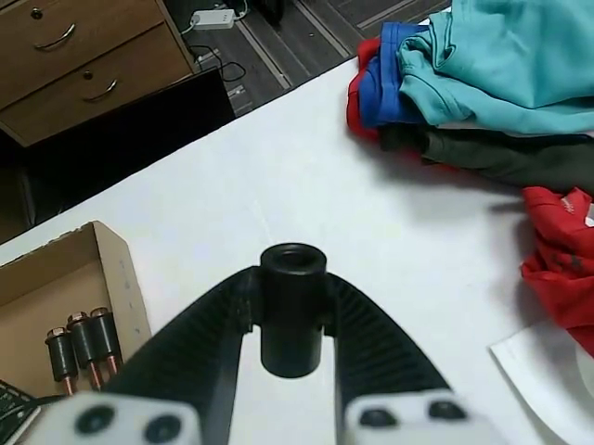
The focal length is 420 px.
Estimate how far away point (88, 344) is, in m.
0.360
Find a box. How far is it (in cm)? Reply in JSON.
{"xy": [81, 271], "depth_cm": 41.2}
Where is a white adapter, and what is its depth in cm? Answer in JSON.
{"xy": [215, 19], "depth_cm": 163.9}
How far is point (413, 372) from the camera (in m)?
0.092
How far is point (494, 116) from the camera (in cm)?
31.5
